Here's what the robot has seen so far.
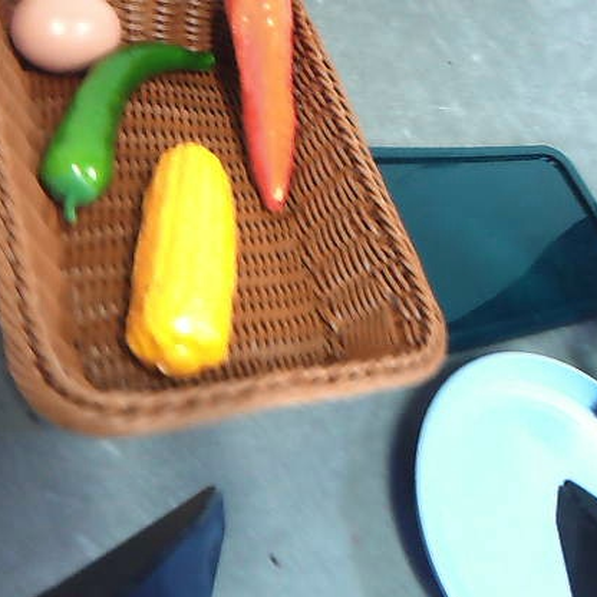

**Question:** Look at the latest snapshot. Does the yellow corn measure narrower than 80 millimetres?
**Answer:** yes

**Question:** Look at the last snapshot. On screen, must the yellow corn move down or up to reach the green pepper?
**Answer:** up

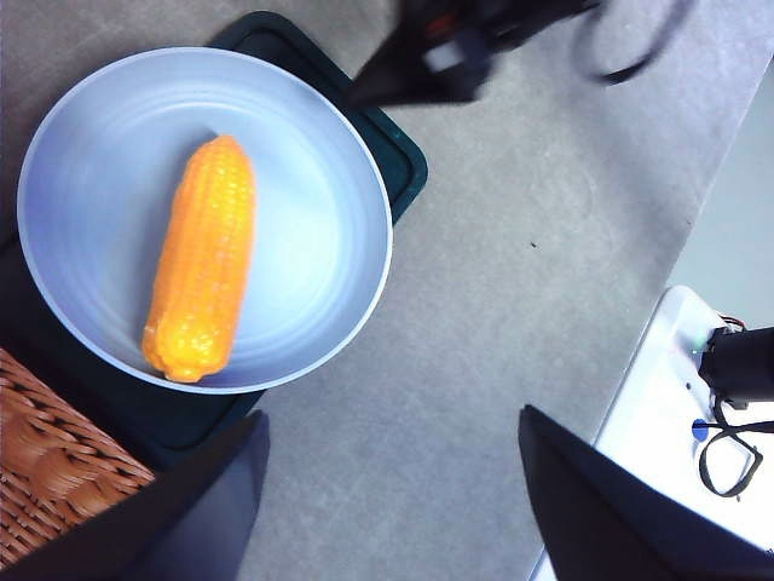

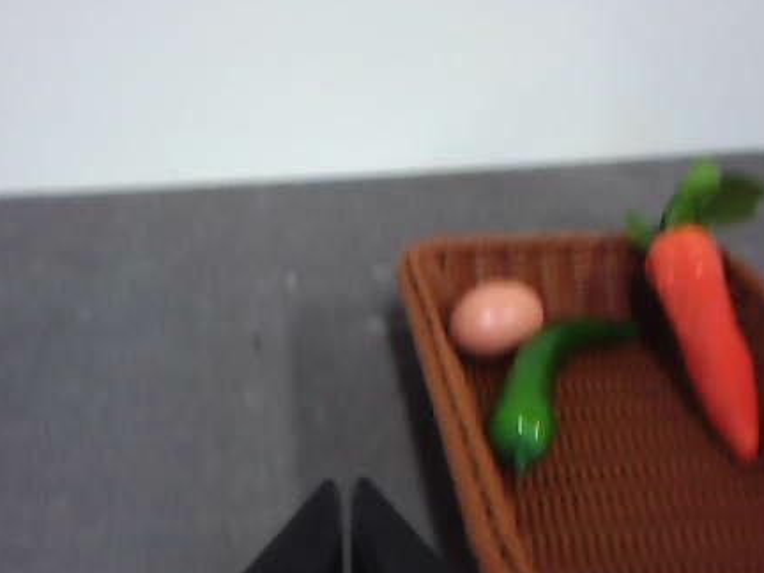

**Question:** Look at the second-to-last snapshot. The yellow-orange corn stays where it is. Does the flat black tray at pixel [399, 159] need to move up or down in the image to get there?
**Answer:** down

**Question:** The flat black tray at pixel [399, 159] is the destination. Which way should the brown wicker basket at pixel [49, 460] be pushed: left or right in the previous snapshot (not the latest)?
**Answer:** right

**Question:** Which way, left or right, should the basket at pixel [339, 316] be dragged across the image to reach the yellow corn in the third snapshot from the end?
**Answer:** left

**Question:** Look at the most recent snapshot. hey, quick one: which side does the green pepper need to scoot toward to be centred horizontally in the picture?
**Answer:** left

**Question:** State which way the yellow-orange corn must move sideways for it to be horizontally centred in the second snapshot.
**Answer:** right

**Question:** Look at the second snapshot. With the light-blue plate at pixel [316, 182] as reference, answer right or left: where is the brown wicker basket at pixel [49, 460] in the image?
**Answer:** left

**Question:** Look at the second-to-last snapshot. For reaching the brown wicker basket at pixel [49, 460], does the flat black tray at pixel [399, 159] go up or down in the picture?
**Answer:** down

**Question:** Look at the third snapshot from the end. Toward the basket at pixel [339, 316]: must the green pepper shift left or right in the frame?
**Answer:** right

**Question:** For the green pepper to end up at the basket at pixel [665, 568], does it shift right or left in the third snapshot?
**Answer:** right

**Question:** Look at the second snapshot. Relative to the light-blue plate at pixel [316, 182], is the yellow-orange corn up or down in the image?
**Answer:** down

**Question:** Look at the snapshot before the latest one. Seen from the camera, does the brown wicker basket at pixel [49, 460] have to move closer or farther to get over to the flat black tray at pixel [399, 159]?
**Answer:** farther

